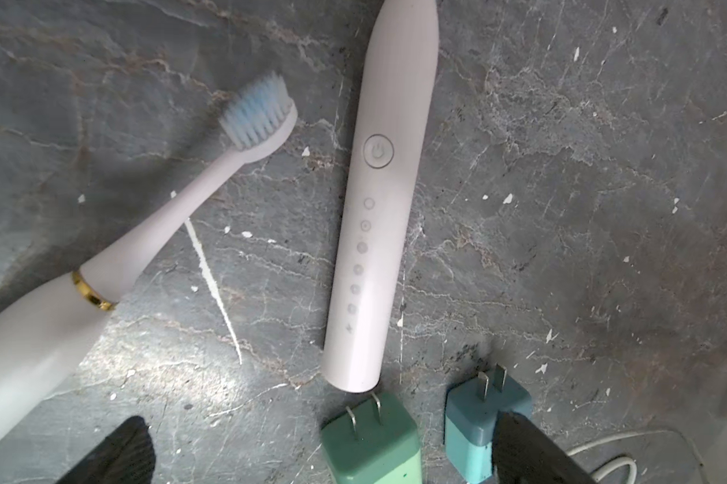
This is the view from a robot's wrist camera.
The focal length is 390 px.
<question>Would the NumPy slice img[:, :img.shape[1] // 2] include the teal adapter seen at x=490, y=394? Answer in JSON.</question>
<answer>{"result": "no"}</answer>
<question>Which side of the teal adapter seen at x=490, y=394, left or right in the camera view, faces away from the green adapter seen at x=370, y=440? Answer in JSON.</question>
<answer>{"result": "right"}</answer>
